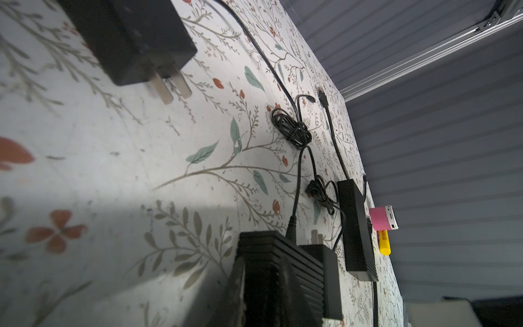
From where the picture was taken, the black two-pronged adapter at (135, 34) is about 6.9 centimeters away.
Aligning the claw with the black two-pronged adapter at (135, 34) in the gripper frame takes 4.6 centimeters to the left and 9.7 centimeters up.
